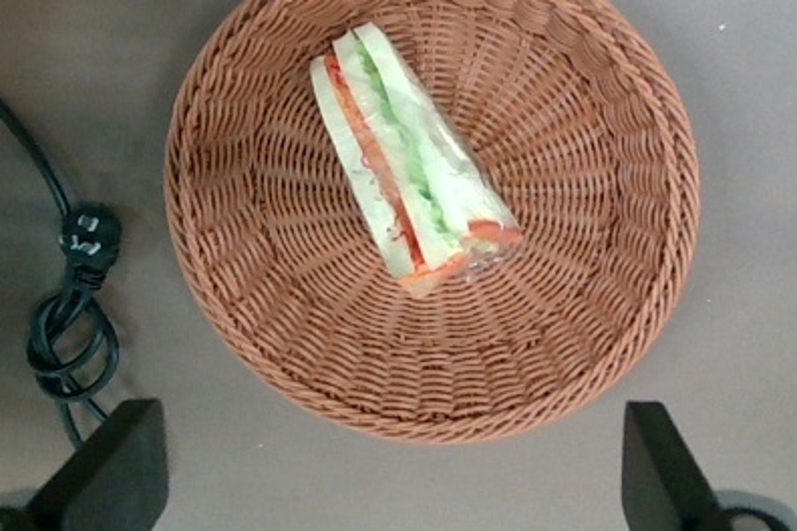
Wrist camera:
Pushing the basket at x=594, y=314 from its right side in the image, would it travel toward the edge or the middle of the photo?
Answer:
the middle
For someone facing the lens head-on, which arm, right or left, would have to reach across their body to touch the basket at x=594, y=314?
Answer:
right
